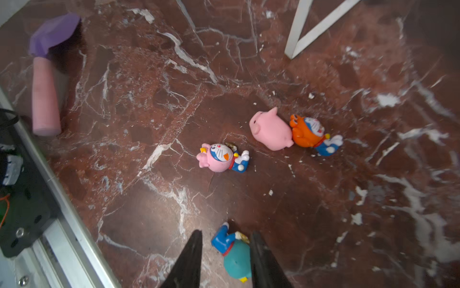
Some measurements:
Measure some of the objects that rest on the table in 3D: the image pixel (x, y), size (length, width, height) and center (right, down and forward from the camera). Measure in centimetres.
orange Doraemon figurine: [307, 132]; [5.1, 2.7, 2.8]; [8.2, -0.5, 16.9] cm
pink Doraemon figurine: [218, 157]; [5.2, 2.7, 2.8]; [-0.6, 1.5, 17.4] cm

